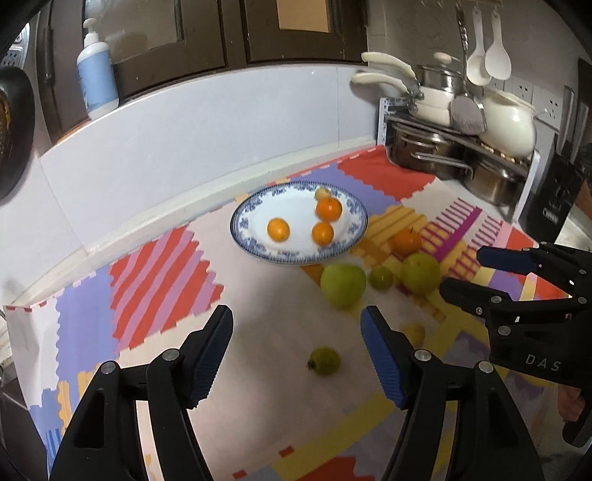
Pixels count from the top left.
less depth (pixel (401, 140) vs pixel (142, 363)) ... Pixel (142, 363)
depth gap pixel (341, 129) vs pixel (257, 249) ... 18.1 centimetres
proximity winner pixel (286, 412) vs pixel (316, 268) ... Pixel (286, 412)
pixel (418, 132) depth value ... 42.7 centimetres
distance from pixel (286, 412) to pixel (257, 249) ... 21.4 centimetres
